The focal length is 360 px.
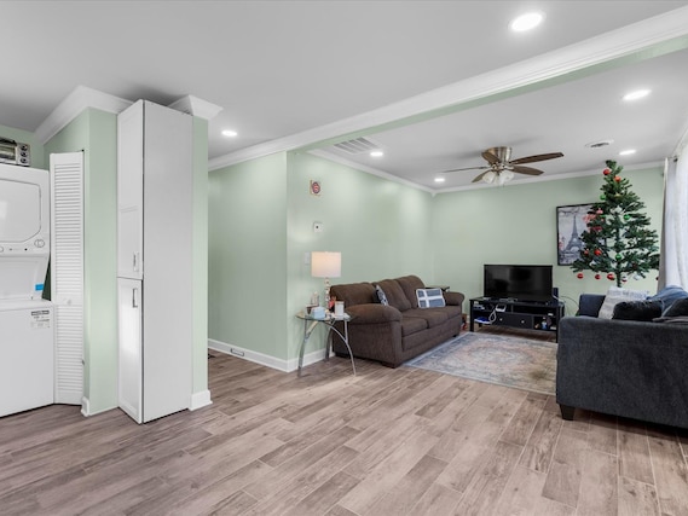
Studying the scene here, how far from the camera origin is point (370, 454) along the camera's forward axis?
2348 millimetres

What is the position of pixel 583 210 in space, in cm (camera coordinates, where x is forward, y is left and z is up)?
(574, -369, 73)

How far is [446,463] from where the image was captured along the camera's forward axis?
2.27m

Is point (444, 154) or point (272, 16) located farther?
point (444, 154)

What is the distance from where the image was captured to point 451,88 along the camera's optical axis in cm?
280

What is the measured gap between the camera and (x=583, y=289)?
5.74 metres

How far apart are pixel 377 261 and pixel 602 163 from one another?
3.49 metres

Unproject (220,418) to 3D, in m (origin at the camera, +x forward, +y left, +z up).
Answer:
(2.84, 0.97, -1.26)

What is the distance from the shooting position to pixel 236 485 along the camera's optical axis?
6.64ft

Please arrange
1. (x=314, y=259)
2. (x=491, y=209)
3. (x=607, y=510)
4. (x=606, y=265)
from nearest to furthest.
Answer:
(x=607, y=510)
(x=314, y=259)
(x=606, y=265)
(x=491, y=209)

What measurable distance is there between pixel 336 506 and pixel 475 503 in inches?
28.3

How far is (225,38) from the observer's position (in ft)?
7.13

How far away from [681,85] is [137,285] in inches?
175

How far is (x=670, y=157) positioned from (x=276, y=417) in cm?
575

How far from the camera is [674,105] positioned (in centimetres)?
328

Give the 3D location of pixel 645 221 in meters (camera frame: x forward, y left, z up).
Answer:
(4.93, -3.96, 0.48)

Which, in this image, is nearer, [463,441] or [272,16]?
[272,16]

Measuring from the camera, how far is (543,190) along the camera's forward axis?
6.12m

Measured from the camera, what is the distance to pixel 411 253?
6.56 meters

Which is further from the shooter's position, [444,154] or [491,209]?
[491,209]

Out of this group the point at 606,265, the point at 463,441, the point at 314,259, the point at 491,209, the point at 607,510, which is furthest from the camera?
the point at 491,209

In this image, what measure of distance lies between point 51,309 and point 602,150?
616 cm

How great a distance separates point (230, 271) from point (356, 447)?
290cm
